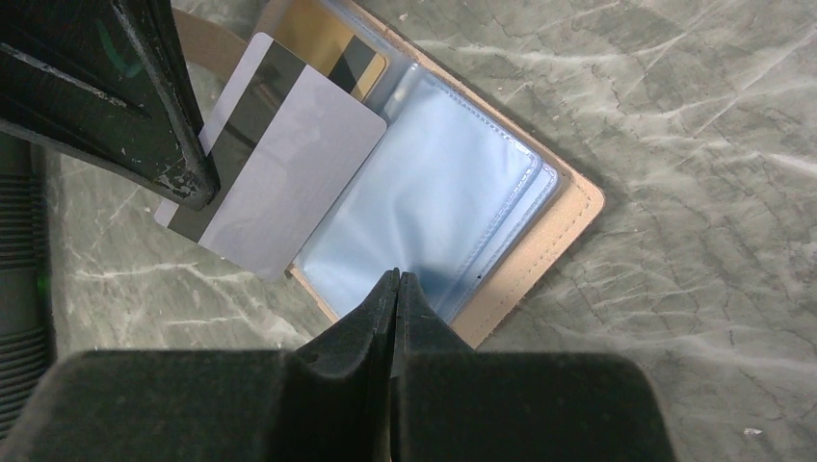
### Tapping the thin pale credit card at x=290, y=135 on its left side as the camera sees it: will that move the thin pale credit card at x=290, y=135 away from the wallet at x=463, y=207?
No

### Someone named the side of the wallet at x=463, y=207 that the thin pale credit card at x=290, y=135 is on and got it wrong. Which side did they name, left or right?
Right

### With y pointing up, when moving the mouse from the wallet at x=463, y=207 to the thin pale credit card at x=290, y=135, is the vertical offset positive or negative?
Positive

